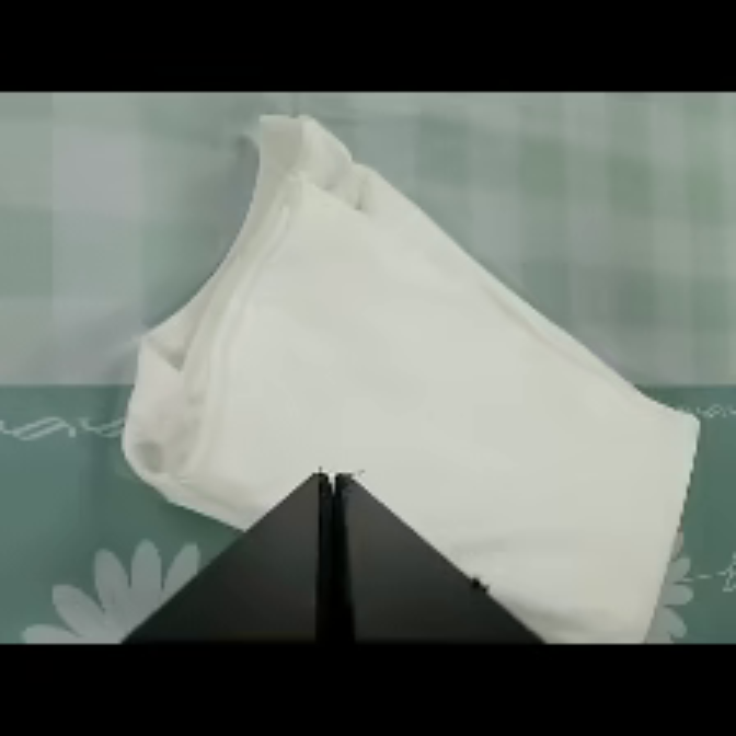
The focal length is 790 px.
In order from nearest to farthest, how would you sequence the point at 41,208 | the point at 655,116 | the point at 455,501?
1. the point at 41,208
2. the point at 455,501
3. the point at 655,116

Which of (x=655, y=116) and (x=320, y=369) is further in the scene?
(x=655, y=116)

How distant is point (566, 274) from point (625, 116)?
13.0cm

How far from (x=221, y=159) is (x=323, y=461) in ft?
0.523

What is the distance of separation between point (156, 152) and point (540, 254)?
0.244 meters

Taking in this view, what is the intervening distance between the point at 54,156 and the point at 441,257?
0.211m

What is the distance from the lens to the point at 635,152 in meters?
0.541

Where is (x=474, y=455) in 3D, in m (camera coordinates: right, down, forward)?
(0.075, 0.042, 0.449)

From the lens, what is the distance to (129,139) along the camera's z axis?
0.368m

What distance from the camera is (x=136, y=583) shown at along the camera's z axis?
1.165 feet

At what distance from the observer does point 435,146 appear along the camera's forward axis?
456 mm

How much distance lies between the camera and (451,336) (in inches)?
17.57

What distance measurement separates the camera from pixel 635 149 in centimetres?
54.1

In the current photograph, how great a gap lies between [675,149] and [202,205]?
1.187 ft

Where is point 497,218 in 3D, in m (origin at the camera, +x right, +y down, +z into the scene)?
(0.093, -0.098, 0.475)

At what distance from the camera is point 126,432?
1.173 ft

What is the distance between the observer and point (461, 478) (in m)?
0.443

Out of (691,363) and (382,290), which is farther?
(691,363)

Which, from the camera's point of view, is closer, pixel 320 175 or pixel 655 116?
pixel 320 175

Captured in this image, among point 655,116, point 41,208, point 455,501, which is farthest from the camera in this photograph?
point 655,116

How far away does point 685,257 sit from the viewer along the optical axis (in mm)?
559

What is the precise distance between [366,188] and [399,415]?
0.125 metres

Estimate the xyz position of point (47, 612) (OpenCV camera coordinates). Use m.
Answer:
(-0.126, 0.099, 0.336)
